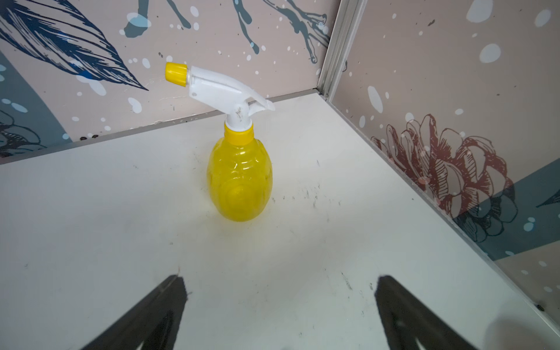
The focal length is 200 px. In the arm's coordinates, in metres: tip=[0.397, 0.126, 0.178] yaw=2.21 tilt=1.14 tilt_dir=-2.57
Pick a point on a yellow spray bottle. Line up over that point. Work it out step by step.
Yellow spray bottle: pixel (240, 165)
Where the gripper would land: (261, 317)
Offset right in the picture ~ -0.039 m
Offset up in the picture ~ 0.121 m
Picture right, in the arm's axes = (cos(yaw), sin(yaw)) = (cos(2.21), sin(2.21)) = (-0.597, 0.803)
Picture up, in the arm's axes = (-sin(yaw), cos(yaw)) = (-0.803, -0.597)
Move = offset right * picture right + offset up * picture up = -0.039 * (-0.597, 0.803) + 0.121 * (-0.803, -0.597) = (-0.074, -0.104) m
Target = tip + move = (0.397, 0.126) + (-0.074, -0.104) = (0.323, 0.022) m
Length of the move = sqrt((-0.074)**2 + (-0.104)**2) = 0.128 m
Already lined up (within 0.02 m)? 0.128 >= 0.02, so no
